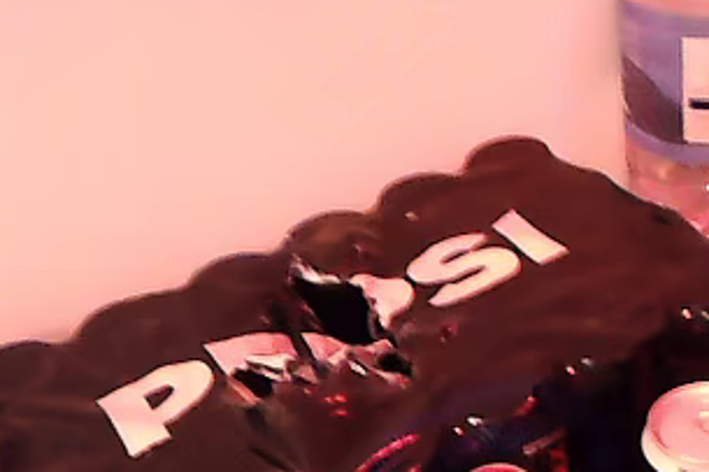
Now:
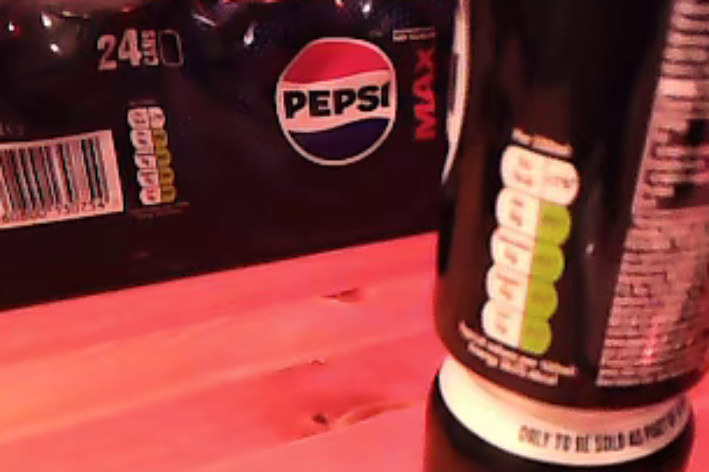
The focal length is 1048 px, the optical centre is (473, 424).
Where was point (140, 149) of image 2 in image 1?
out of view
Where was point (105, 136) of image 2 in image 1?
out of view
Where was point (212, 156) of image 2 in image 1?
out of view
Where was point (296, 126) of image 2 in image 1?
out of view
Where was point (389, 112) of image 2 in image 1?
out of view
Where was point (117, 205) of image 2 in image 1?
out of view
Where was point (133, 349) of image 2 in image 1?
out of view
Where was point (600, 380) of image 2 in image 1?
out of view
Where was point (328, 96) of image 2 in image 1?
out of view
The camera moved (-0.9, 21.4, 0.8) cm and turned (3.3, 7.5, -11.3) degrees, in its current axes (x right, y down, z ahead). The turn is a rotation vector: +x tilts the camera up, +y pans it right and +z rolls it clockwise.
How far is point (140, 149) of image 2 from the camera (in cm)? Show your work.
In image 1: out of view, so can't triangulate
Estimated depth ≈ 44.3 cm
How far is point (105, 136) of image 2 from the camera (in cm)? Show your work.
In image 1: out of view, so can't triangulate
Estimated depth ≈ 43.2 cm
